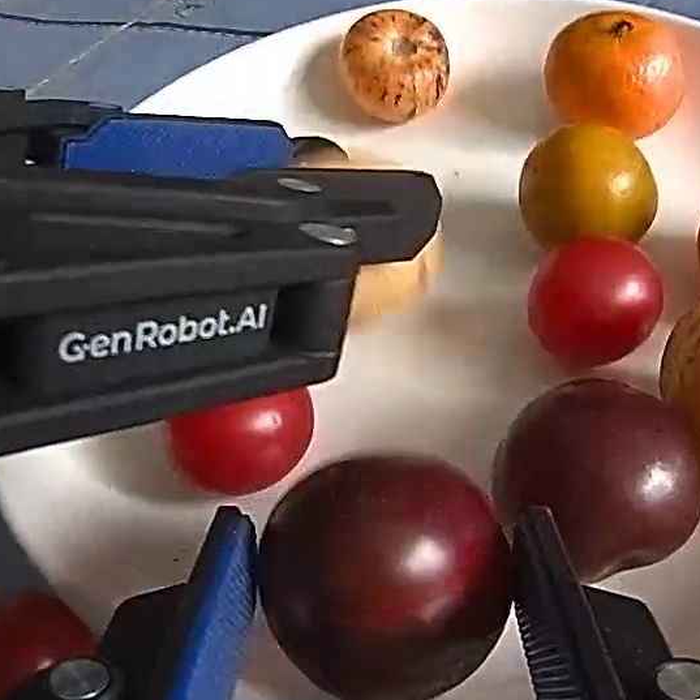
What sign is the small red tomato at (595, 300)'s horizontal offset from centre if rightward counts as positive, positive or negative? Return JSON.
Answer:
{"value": "positive"}
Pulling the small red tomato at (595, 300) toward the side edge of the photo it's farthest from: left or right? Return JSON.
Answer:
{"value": "left"}
